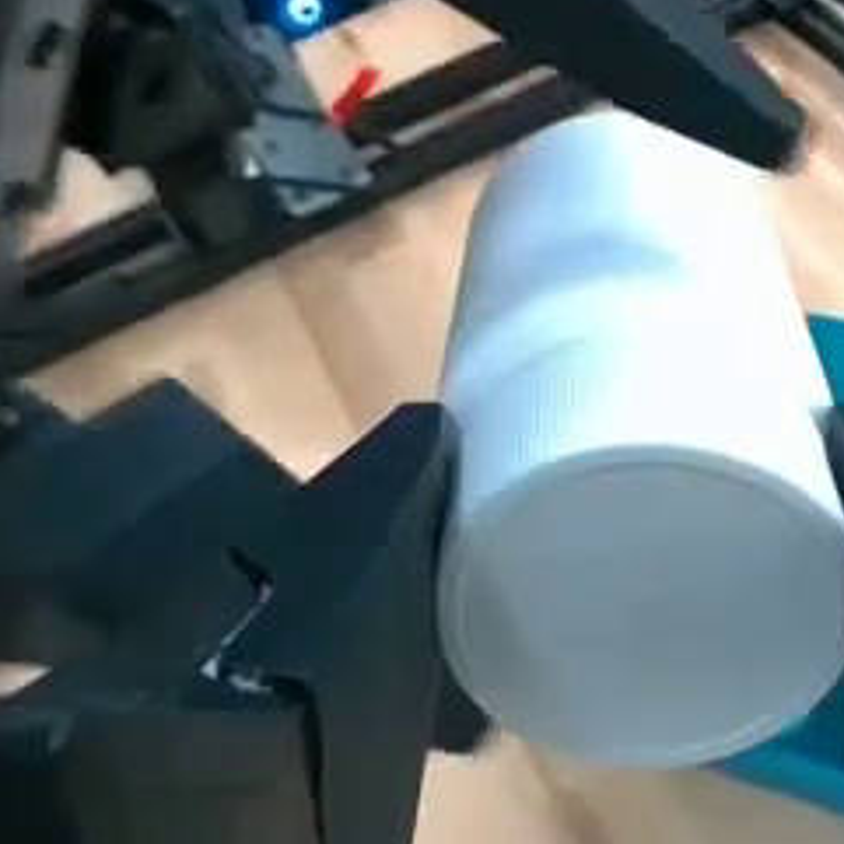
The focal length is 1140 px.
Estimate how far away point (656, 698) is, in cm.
9.6
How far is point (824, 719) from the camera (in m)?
0.445
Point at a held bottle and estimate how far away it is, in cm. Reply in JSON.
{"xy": [632, 450], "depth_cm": 8.6}
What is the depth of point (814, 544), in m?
0.089
